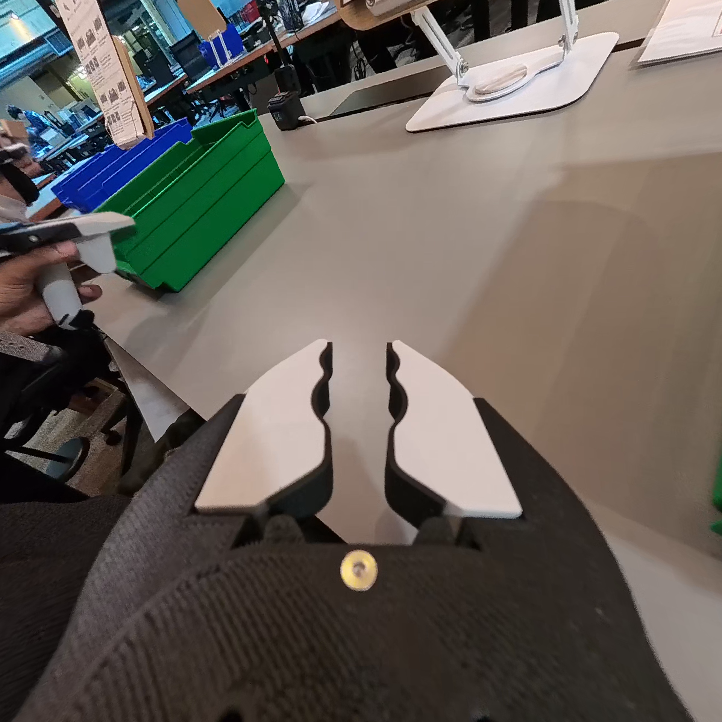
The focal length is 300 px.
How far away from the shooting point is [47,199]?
1.420 meters

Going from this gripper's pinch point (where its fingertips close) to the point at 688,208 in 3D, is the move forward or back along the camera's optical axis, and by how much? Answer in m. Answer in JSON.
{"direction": "forward", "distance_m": 0.062}

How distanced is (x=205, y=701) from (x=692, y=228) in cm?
31.4

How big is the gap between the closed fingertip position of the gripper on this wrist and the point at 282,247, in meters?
0.308

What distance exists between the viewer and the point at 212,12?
198.0 centimetres

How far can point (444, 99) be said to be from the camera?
0.454m

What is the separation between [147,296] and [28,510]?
0.333 m

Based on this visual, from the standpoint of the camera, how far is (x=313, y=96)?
2.560ft

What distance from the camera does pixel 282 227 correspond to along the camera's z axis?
433 millimetres

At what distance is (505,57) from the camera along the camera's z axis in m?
0.457

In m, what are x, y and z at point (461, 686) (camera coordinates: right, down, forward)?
(0.013, 0.042, 0.039)

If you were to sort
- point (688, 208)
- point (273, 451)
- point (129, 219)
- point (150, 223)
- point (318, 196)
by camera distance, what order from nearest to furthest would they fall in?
point (273, 451) < point (688, 208) < point (129, 219) < point (150, 223) < point (318, 196)

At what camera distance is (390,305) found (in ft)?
0.875

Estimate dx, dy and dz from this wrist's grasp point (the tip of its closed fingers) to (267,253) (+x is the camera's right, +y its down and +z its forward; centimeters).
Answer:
(-12.6, -13.7, 26.2)

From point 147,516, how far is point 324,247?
1.129 ft

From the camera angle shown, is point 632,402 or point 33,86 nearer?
point 632,402

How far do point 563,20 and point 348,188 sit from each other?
0.934 ft

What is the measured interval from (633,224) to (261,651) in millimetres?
306

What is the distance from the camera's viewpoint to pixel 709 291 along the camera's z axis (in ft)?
0.572

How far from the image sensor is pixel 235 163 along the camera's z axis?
0.443 m

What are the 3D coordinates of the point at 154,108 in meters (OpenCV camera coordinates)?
(-2.381, -2.914, 3.490)

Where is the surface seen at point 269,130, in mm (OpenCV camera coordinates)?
(-231, -582, 764)

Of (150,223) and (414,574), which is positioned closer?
(414,574)

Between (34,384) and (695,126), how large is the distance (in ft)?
4.413

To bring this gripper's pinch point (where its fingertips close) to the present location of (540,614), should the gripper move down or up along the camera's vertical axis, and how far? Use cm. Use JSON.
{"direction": "down", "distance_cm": 4.6}

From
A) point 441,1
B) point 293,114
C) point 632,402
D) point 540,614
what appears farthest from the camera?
point 441,1

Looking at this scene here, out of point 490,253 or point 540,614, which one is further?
point 490,253
